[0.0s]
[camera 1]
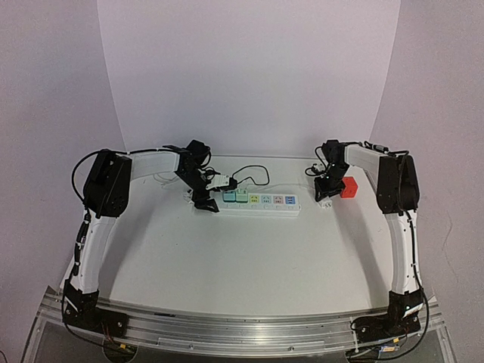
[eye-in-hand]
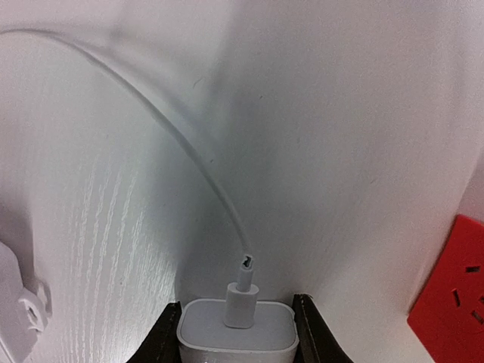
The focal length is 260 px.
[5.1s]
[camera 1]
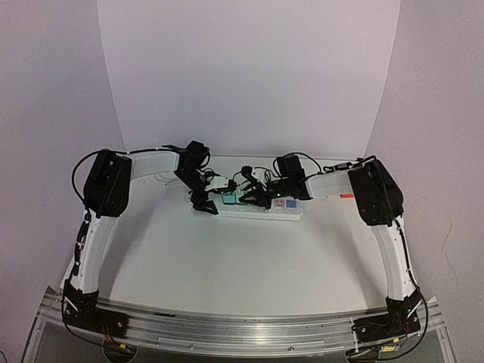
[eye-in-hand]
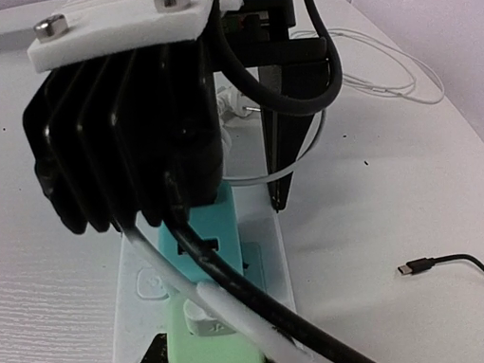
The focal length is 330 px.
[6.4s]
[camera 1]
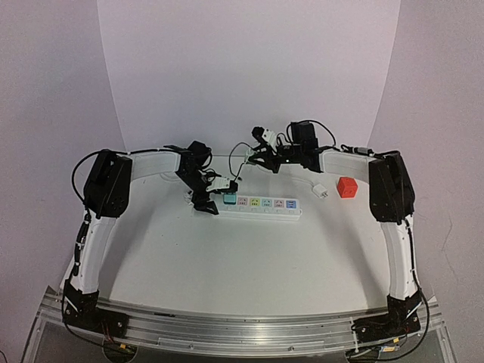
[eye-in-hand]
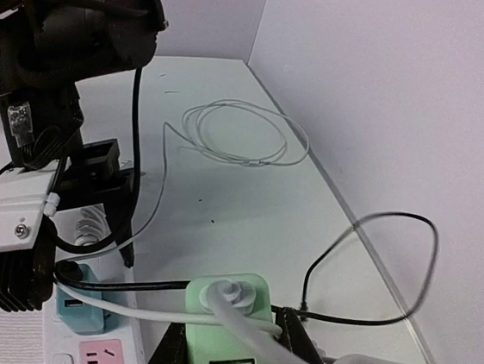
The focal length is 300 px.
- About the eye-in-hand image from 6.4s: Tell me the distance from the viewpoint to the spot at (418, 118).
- ~29 cm
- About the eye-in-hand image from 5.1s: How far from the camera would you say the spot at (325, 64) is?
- ~12 cm
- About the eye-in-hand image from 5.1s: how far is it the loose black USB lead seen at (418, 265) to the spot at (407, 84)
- ~25 cm
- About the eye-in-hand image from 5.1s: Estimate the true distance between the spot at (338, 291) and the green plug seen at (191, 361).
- ~12 cm
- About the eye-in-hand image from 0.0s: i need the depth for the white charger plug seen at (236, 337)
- ~7 cm
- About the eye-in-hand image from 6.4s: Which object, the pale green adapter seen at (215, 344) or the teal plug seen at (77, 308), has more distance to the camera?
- The teal plug
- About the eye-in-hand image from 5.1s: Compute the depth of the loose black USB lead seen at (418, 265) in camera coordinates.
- ~19 cm
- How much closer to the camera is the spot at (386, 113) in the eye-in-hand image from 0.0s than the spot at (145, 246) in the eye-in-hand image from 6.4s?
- 21 cm
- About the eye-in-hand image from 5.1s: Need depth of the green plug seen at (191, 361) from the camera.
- ~8 cm
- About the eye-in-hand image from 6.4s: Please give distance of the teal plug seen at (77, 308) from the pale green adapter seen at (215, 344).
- ~14 cm
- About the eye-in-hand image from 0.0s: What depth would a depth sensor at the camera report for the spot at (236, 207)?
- ~9 cm
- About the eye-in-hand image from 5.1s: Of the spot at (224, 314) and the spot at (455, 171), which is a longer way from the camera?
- The spot at (455, 171)
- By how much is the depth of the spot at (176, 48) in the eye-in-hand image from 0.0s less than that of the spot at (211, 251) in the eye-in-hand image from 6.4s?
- 23 cm
